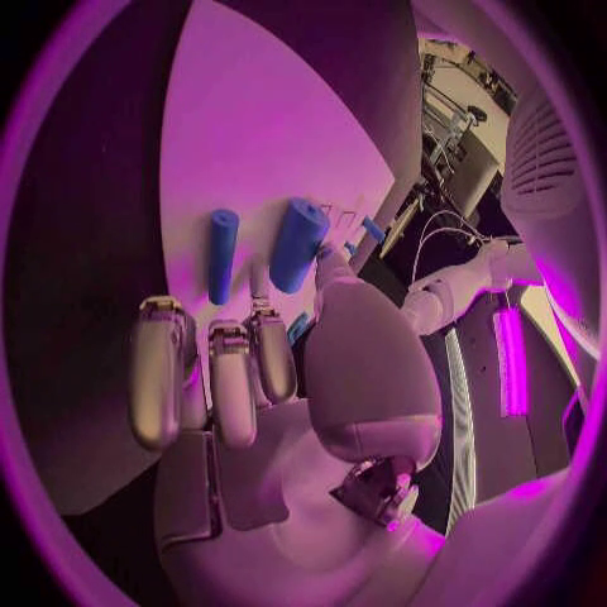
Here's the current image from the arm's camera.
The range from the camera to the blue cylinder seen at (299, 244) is 122 millimetres.
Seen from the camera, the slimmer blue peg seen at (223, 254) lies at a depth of 82 millimetres.
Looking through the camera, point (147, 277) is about 70 millimetres away.
